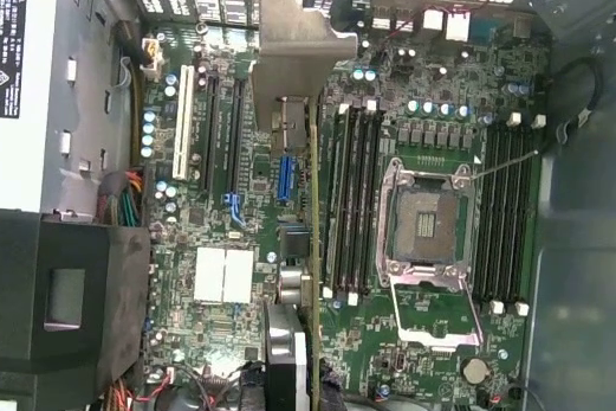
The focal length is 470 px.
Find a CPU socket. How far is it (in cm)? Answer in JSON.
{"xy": [426, 212], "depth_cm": 37.1}
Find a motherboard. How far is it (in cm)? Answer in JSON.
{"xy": [430, 124], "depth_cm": 37.1}
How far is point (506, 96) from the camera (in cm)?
37.3
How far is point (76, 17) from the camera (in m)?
0.246
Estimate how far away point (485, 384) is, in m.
0.377
